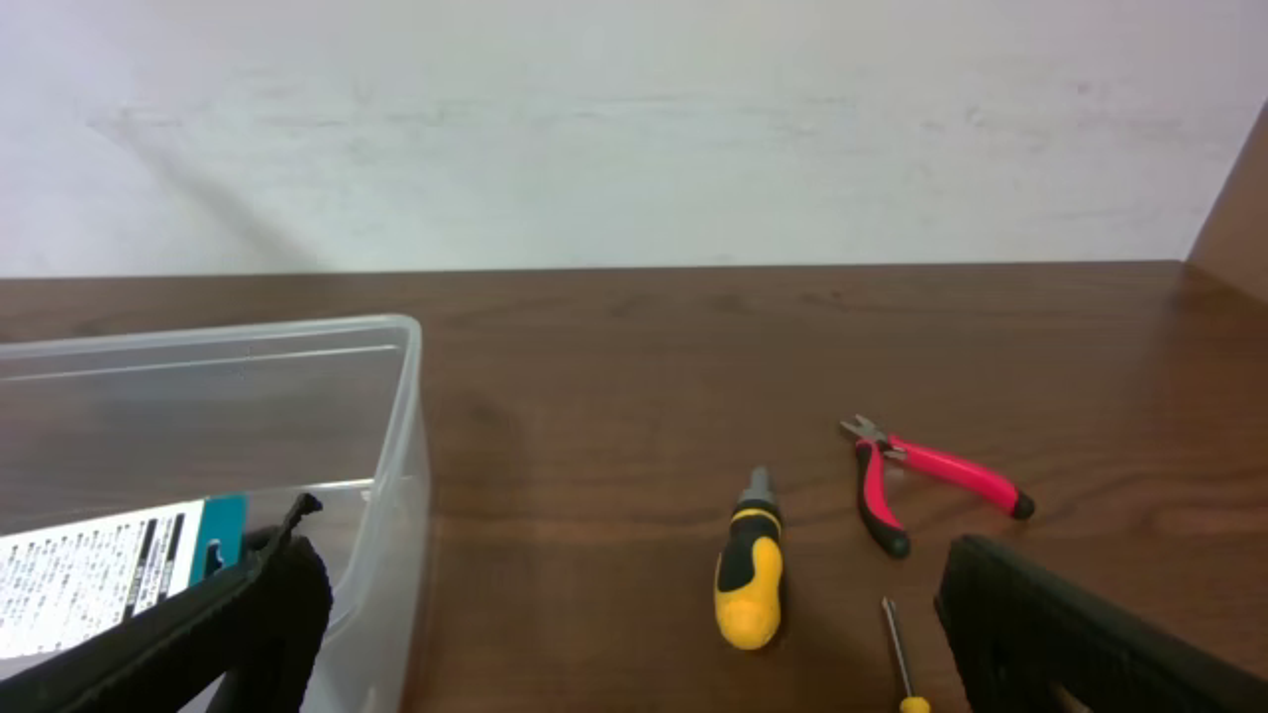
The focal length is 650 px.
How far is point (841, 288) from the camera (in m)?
0.57
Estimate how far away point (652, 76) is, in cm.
52.2
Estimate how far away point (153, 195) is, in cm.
56.7
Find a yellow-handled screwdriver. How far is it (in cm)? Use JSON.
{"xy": [749, 561], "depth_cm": 27.3}
